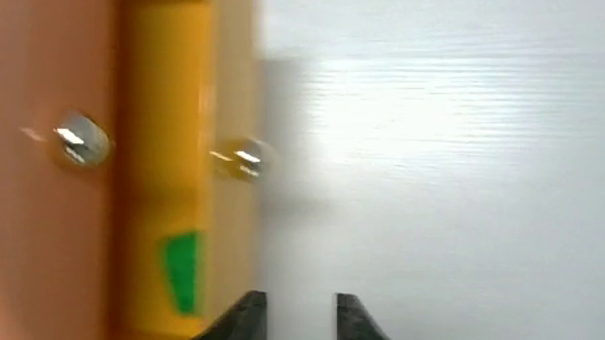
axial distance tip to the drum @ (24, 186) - 5.1 cm
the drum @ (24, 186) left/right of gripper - Left
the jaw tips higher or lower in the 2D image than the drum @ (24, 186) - Lower
